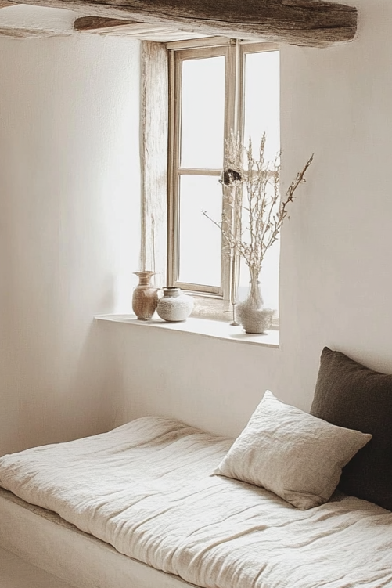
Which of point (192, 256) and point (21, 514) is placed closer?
point (21, 514)

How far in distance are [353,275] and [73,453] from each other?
1600mm

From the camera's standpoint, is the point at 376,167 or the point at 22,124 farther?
the point at 22,124

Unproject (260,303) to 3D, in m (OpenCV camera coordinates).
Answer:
(0.32, 0.05, 4.54)

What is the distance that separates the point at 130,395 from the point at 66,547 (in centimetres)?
137

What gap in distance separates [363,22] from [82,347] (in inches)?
92.7

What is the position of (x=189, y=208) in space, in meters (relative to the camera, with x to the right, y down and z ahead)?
(-0.04, -0.49, 5.28)

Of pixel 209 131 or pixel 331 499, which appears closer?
pixel 331 499

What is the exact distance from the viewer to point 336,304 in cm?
406

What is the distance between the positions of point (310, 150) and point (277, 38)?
56 centimetres

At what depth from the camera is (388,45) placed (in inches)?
148

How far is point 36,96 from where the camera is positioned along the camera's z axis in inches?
190

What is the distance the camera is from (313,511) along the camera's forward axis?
3.51 metres

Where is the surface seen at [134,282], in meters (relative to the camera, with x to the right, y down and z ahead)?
(-0.36, -0.07, 5.38)

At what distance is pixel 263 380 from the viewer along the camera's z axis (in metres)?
4.38

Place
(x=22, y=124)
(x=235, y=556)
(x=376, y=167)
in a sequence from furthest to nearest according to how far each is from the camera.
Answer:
(x=22, y=124)
(x=376, y=167)
(x=235, y=556)

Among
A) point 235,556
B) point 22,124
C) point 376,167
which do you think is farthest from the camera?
point 22,124

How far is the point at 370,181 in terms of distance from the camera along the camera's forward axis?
3.87 metres

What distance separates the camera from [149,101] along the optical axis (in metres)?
5.21

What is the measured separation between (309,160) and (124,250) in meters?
1.53

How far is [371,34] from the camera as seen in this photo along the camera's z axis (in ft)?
12.6

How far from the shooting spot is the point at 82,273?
16.7 feet

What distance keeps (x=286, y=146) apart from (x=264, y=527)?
5.81 ft
